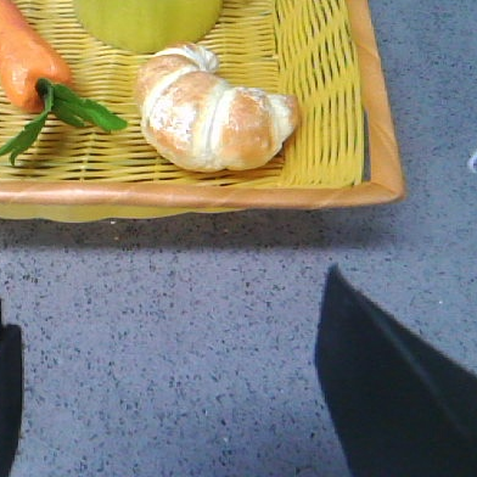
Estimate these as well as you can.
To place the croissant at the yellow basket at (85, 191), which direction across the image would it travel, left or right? Left.
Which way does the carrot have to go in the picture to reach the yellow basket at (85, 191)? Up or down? Down.
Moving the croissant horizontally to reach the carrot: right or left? Left.
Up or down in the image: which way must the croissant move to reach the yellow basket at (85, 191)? Down.
